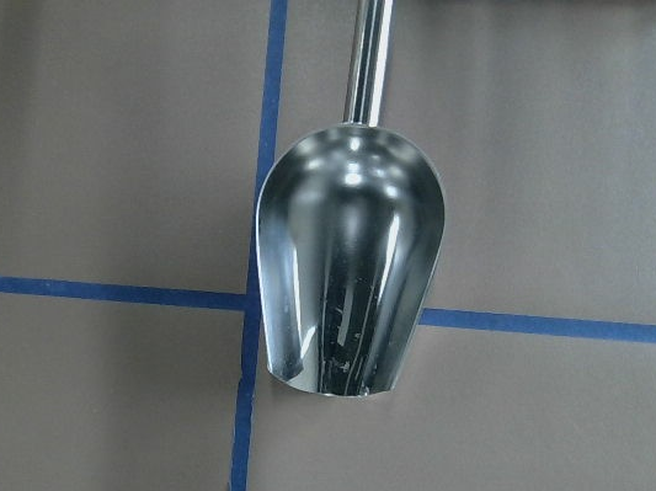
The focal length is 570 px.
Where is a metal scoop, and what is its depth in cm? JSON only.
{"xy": [350, 214], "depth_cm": 29.6}
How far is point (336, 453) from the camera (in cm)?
33.0
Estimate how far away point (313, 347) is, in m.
0.313
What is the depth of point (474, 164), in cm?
33.0
